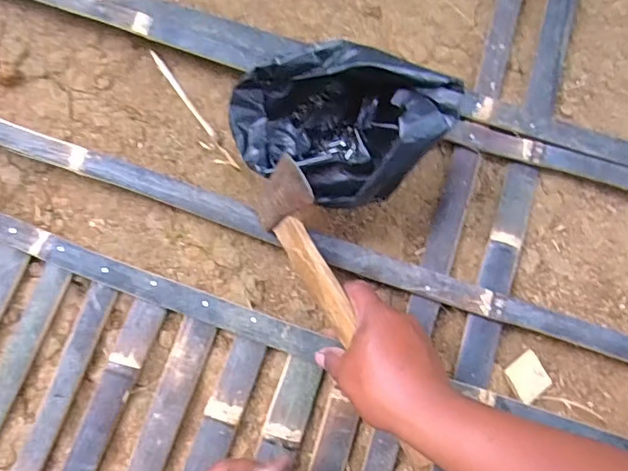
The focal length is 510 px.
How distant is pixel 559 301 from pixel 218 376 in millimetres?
338

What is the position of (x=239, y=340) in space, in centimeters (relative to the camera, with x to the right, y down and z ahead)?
(-7.1, 10.0, 48.0)

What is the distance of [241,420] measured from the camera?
0.47 m

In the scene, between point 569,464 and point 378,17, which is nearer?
point 569,464

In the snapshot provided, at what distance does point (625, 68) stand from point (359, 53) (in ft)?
1.06

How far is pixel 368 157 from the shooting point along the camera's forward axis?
444 millimetres

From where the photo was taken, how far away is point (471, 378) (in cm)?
47.0

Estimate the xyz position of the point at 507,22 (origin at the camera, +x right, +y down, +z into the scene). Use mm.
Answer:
(208, -230, 545)

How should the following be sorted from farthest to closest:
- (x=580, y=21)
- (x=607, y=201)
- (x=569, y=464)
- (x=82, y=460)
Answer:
(x=580, y=21) > (x=607, y=201) > (x=82, y=460) > (x=569, y=464)

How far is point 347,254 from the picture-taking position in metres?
0.48

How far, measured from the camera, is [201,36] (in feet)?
1.76

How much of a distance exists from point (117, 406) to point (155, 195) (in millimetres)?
204

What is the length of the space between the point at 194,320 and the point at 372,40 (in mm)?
357

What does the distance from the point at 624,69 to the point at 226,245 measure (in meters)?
0.46

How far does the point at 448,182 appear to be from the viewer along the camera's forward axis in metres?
0.51

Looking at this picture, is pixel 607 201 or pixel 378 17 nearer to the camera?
pixel 607 201

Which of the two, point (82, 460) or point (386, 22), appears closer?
point (82, 460)

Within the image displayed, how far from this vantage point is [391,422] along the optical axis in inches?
14.27

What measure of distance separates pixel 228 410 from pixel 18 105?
1.336 ft

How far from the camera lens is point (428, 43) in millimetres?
555

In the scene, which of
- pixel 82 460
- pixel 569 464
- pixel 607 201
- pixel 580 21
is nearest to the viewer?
pixel 569 464

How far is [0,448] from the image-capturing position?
0.47 meters

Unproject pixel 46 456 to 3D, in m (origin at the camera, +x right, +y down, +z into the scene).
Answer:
(-0.248, 0.205, 0.469)
